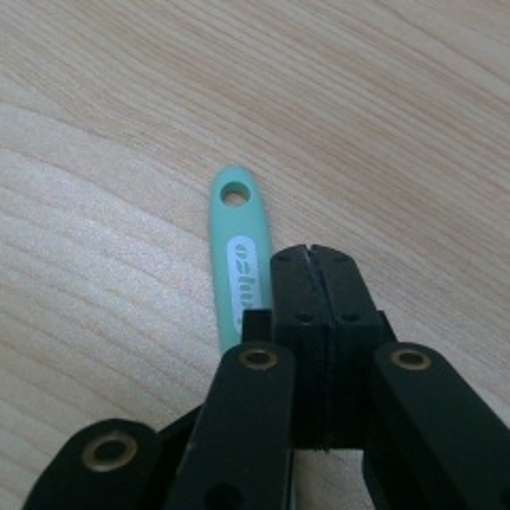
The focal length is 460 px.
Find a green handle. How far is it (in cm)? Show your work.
Pixel: (234, 249)
Endpoints: (210, 260), (269, 256)
Size in the image = √((269 − 210)² + (260 − 256)²) = 59 px
True size ≈ 1.5 cm
Depth = focal length × true size ÷ size in the image = 460 × 1.5 ÷ 59 = 11.7 cm
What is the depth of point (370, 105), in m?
0.138
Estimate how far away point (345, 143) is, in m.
0.134
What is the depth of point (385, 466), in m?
0.069
